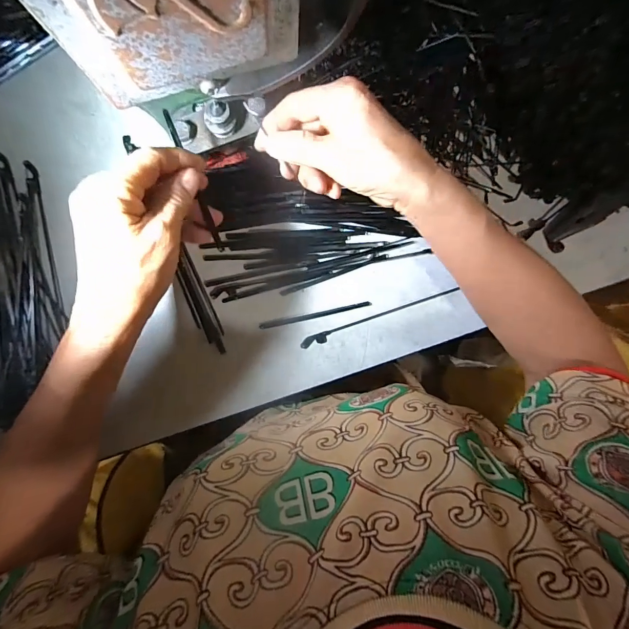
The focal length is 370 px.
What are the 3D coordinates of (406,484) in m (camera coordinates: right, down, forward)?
(0.054, 0.101, 0.219)

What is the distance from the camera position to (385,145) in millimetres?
224

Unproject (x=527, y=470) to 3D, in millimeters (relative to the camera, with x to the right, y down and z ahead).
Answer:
(140, 103, 244)

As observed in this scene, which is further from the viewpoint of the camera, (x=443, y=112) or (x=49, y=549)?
(x=443, y=112)

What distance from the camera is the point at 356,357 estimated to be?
0.340 metres

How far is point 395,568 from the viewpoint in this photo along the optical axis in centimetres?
18.2

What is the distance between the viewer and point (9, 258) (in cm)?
30.0

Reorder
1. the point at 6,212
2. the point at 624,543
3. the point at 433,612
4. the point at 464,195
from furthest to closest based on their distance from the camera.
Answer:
the point at 6,212 > the point at 464,195 > the point at 624,543 > the point at 433,612

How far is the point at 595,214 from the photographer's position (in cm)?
33.8

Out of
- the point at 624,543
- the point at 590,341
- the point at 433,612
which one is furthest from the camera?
the point at 590,341

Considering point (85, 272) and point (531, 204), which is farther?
point (531, 204)

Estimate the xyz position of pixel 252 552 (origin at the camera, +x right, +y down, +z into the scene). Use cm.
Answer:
(-3.5, 13.2, 20.6)

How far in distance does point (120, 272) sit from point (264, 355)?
156 mm

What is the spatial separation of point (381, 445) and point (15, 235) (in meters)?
0.330

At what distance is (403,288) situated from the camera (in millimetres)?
340

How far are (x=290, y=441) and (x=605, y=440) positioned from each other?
0.203 metres

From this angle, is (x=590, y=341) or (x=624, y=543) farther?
(x=590, y=341)

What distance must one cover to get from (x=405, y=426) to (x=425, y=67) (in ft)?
0.953

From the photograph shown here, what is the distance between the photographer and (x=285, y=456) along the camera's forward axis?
10.20 inches

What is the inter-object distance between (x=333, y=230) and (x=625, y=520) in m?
0.272

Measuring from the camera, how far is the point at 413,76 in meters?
0.312

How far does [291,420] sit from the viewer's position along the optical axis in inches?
12.01

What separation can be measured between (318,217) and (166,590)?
0.280 metres
